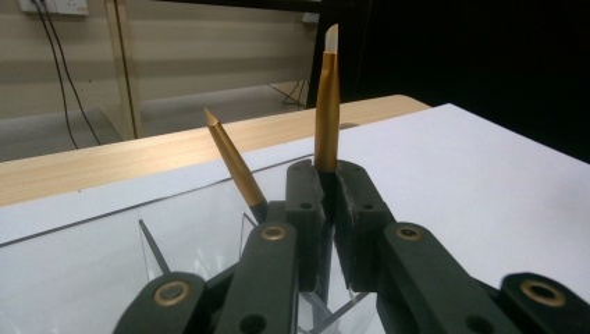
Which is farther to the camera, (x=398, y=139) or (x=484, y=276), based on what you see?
(x=398, y=139)

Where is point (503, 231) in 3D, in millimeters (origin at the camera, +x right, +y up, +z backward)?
(195, -61, -279)

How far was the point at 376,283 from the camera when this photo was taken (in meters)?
0.080

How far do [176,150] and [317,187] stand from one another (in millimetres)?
279

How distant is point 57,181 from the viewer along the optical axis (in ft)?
0.874

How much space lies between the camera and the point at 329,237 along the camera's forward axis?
0.343ft

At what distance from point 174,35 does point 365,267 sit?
1412 millimetres

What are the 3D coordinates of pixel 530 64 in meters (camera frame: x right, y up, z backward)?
(0.822, 0.354, -1.038)

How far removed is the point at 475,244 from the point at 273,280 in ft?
0.855

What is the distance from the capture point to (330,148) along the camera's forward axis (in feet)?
0.340

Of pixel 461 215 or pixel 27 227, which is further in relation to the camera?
pixel 461 215

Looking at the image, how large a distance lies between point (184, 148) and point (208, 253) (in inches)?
6.89

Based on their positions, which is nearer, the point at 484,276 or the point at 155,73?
the point at 484,276

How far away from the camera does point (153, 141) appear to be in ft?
1.125

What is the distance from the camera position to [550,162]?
431 millimetres

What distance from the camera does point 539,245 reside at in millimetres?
270

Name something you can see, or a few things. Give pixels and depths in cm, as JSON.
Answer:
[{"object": "gold brush", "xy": [327, 110], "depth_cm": 9.8}]

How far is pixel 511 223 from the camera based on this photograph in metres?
0.291
